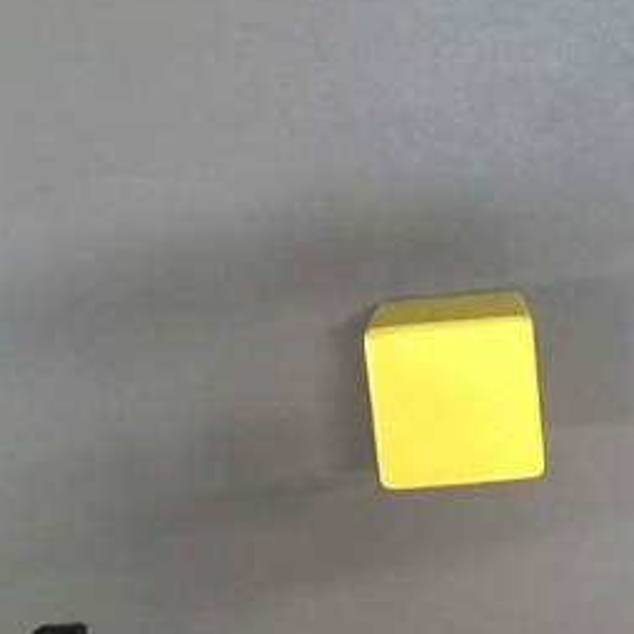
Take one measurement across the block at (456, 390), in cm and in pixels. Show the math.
Actual size ≈ 4.9 cm
Endpoints: (370, 398), (539, 383)
Size in pixels = √((539 − 370)² + (398 − 383)²) = 170 px
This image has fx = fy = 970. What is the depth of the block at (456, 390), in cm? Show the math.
Distance from the camera = focal length × actual size ÷ size in pixels = 970 × 4.9 ÷ 170 = 28.0 cm
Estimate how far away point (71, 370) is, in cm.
32.9
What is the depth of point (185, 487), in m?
0.334
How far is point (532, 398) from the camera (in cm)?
28.1
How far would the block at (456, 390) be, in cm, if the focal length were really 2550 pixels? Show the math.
Distance from the camera = focal length × actual size ÷ size in pixels = 2550 × 4.9 ÷ 170 = 73.5 cm
